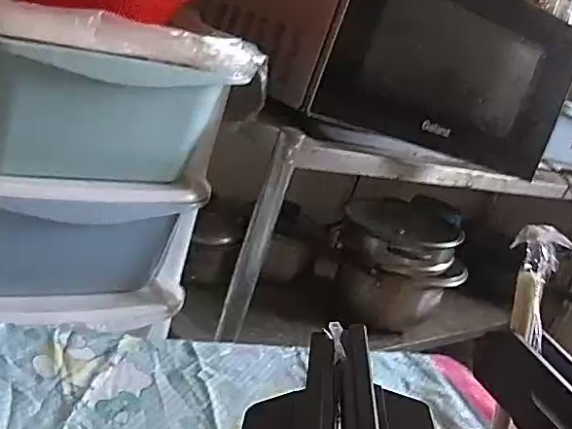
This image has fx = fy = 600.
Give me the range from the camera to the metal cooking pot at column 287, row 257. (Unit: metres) 1.125 m
